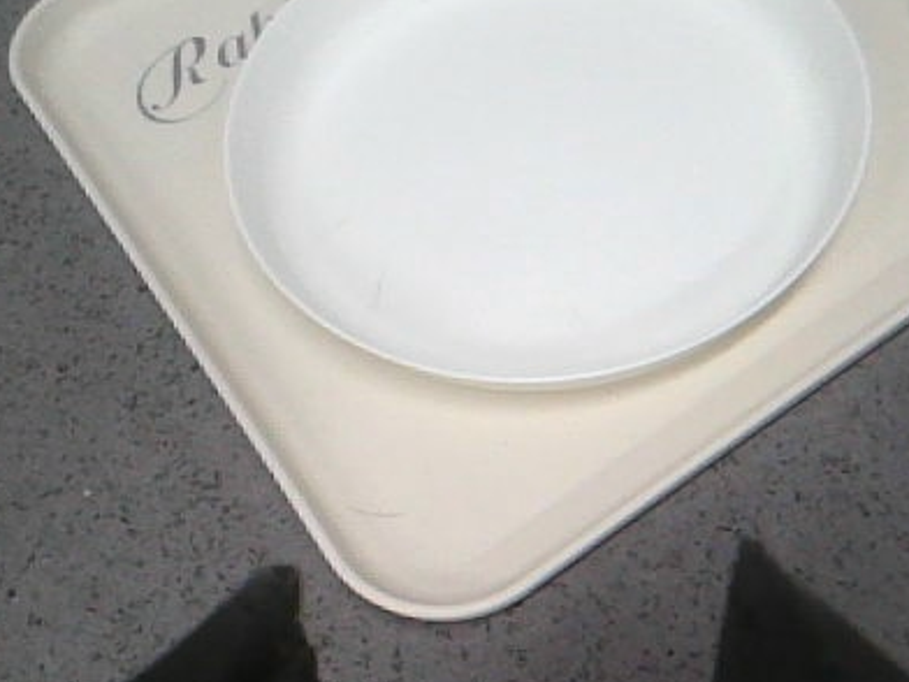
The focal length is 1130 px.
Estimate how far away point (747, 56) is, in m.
0.346
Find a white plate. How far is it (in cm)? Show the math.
Position in the image: (550, 131)
Opposite edges: (228, 135), (868, 135)
Size in pixels = 868 - 228 = 640 px
Actual size: about 18.1 cm
Distance = focal length * actual size / size in pixels = 1130 * 18.1 / 640 = 32.0 cm
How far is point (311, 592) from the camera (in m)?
0.282
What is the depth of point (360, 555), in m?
0.281
